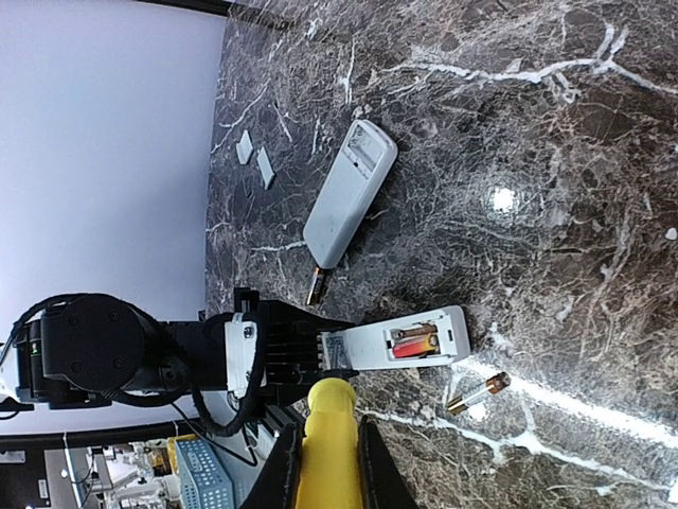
the camera and the surface at [226, 325] more than 50 centimetres apart? -> No
Which one is less deep in the scene, the surface at [489, 380] or the surface at [141, 298]? -> The surface at [489, 380]
Would you say the surface at [426, 448] sits under 30 centimetres away from the camera? -> Yes
Depth to the surface at [107, 495], please. Round it. Say it as you would aloud. -> Seventy-five centimetres
